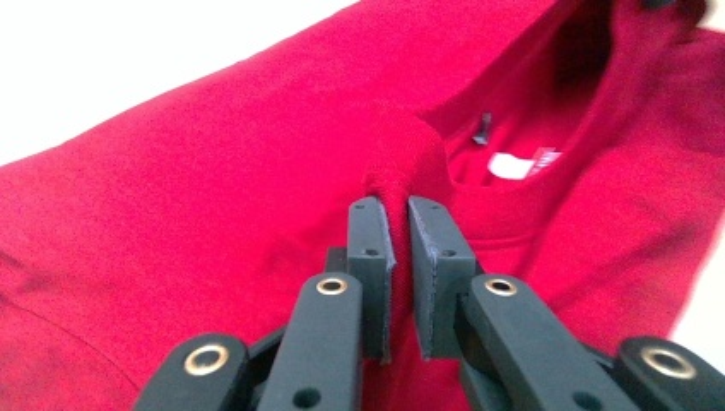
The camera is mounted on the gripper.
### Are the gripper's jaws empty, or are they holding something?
The jaws are holding a pinched fold of red fabric.

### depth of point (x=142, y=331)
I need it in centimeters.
around 14.2 cm

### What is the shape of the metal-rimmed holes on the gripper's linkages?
Round, like rings.

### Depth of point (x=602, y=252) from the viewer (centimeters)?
around 16.3 cm

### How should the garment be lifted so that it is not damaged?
Lift gently, without tugging the fabric.

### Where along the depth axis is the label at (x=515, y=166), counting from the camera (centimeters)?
around 19.8 cm

